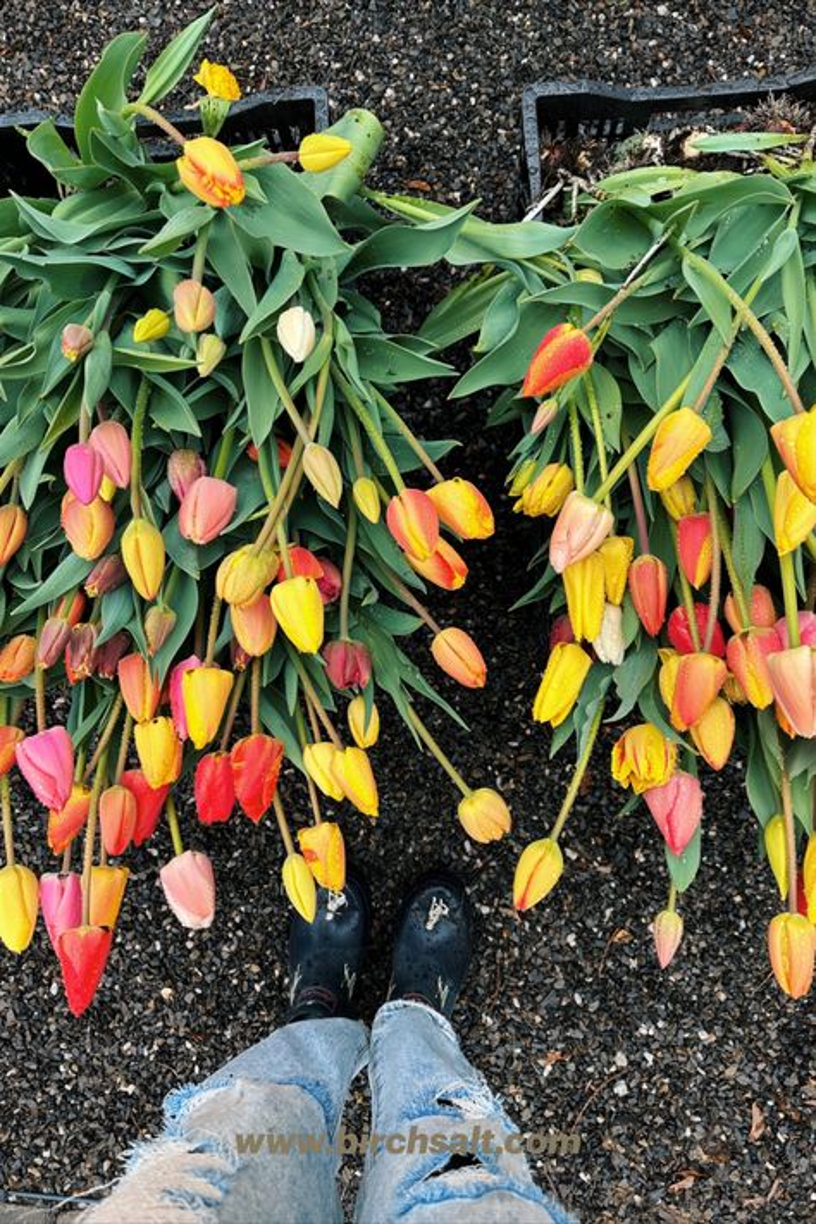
Length of the tulip bud @ <558, 360> (longest side)? -> around 6.3 centimetres
Grasp planning: width of the black rubber boot @ <329, 952>? -> around 8.6 centimetres
Is the pink tulip @ <49, 765>'s width bigger than 6.9 centimetres? Write 1 for yes and 0 for no. -> 0
How wide must the gripper open to fit around the bicolor tulip @ <255, 773>? -> around 3.7 centimetres
Roughly how long would you say the tulip @ <586, 596> is? -> around 6.3 centimetres
What width must the gripper clear to close on the tulip bud @ <558, 360>? -> around 3.5 centimetres
